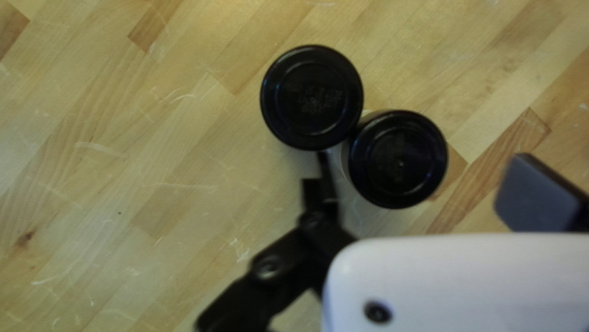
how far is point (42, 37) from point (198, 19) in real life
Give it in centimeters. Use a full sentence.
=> The distance separating point (198, 19) and point (42, 37) is roughly 11.1 cm.
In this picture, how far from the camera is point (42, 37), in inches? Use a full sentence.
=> Relative to the camera, point (42, 37) sits at a depth of 9.0 in.
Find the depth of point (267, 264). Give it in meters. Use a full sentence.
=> The distance between the lens and point (267, 264) is 0.104 m.
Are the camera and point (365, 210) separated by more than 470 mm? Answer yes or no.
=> no
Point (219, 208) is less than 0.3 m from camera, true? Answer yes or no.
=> yes
